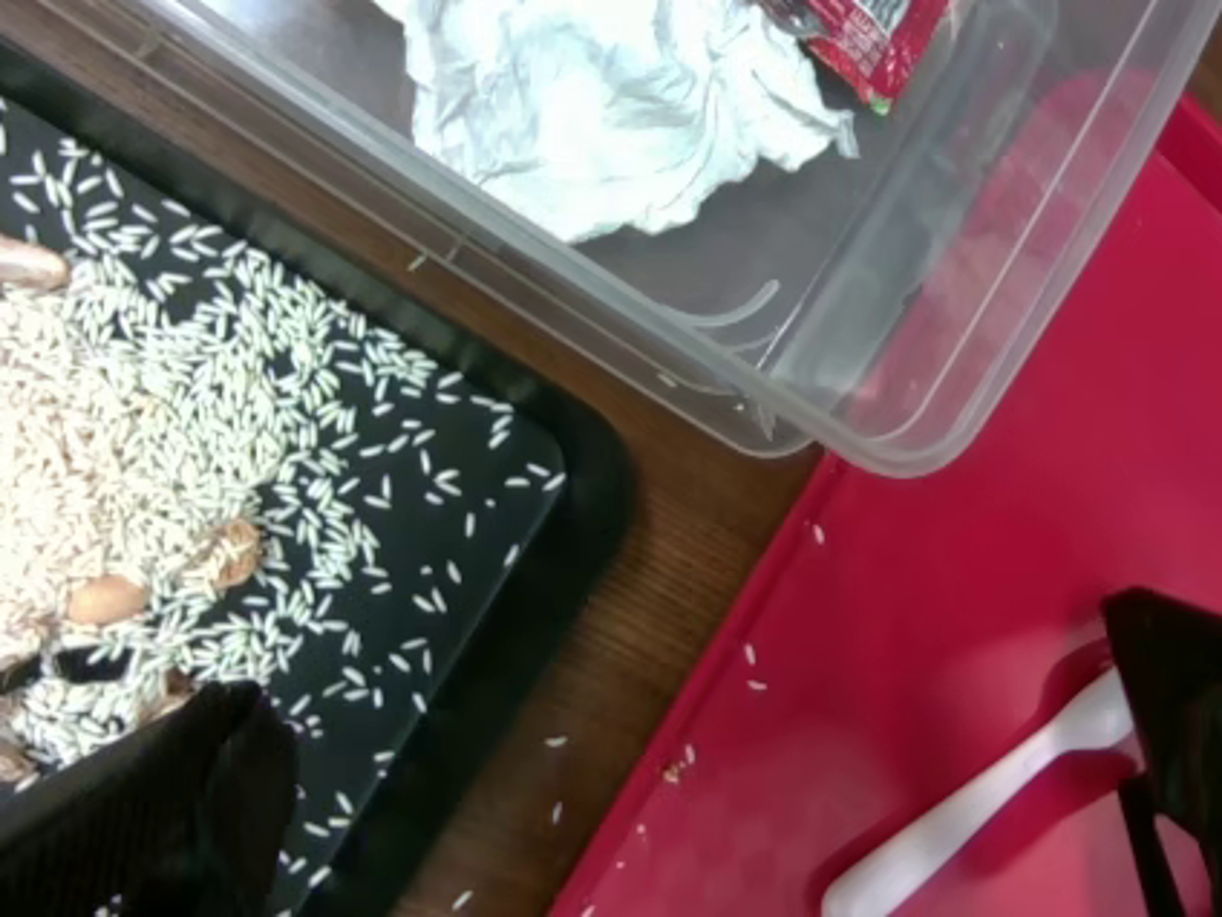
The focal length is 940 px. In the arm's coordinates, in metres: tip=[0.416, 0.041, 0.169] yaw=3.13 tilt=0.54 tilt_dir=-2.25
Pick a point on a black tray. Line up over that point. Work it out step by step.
Black tray: at (549, 532)
Where the gripper would land: (513, 493)
Offset right in the picture ~ 0.010 m
Offset up in the picture ~ -0.011 m
Picture right, in the arm's axes = (cos(yaw), sin(yaw)) = (cos(3.13), sin(3.13)) = (-1.000, 0.012)
Picture up, in the arm's axes = (-sin(yaw), cos(yaw)) = (-0.012, -1.000)
Move = offset right * picture right + offset up * picture up = 0.010 * (-1.000, 0.012) + (-0.011) * (-0.012, -1.000) = (-0.010, 0.011) m
Target = tip + move = (0.416, 0.041) + (-0.010, 0.011) = (0.406, 0.052) m
Length of the move = sqrt((-0.010)**2 + 0.011**2) = 0.015 m
Already lined up (within 0.02 m)? 0.015 < 0.02, so yes
